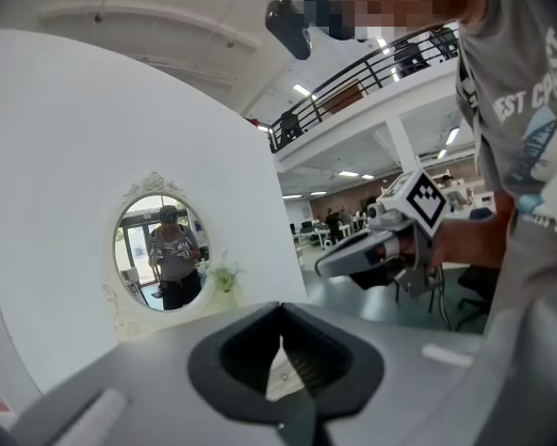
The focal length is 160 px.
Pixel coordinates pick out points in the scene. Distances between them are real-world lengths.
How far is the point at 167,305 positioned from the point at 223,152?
38.18 inches

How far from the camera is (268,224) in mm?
1177

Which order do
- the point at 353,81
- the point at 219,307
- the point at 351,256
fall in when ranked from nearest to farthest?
the point at 351,256 < the point at 219,307 < the point at 353,81

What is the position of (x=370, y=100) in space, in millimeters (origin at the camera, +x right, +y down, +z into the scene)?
(1507, -1998, 2043)

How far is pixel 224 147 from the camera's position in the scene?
1011mm

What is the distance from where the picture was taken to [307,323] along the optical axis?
0.082 meters

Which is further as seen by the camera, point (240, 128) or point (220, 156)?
point (240, 128)

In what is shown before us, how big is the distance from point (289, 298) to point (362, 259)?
1122 millimetres

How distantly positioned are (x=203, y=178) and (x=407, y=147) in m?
2.675

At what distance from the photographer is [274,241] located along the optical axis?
1.181 metres

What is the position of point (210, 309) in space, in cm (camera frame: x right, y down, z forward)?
(-36.5, 46.9, 76.3)

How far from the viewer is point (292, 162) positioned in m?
3.636

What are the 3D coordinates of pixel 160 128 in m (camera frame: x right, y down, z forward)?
(-0.674, -0.541, 0.711)

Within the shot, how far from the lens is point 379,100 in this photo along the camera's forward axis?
1.938 m

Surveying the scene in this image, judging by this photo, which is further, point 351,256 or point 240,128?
point 240,128

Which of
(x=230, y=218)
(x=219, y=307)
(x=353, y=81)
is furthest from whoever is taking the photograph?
(x=353, y=81)

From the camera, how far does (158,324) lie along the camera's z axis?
0.571 m

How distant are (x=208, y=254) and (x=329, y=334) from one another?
873mm

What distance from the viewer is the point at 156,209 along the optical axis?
674 mm

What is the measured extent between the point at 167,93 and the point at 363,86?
325.8 cm

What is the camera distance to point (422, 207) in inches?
6.01

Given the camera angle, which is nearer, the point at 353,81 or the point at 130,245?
the point at 130,245

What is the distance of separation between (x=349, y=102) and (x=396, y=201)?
11.237 ft
